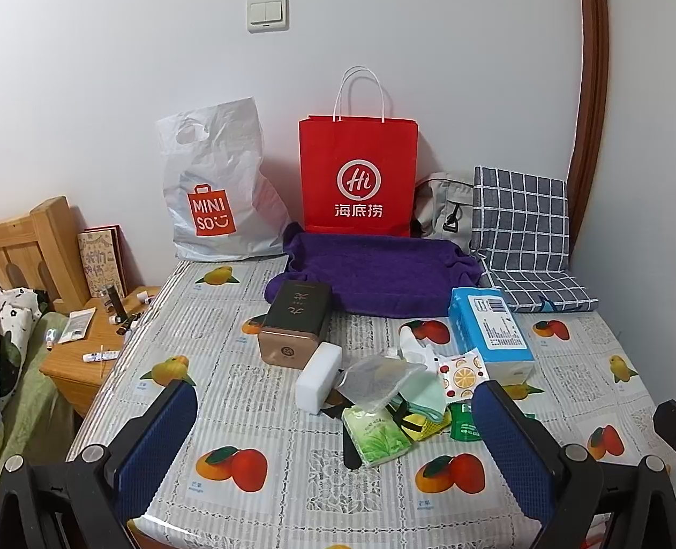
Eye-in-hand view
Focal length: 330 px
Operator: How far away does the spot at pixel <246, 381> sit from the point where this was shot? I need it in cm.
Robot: 41.5cm
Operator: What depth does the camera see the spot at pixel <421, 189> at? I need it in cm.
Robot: 71.1cm
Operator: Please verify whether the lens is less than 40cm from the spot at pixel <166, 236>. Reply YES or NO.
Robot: NO
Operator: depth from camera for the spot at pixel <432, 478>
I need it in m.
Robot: 0.301m
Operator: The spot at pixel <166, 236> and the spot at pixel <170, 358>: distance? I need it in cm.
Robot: 49.8cm
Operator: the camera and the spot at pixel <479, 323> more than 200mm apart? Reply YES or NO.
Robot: YES
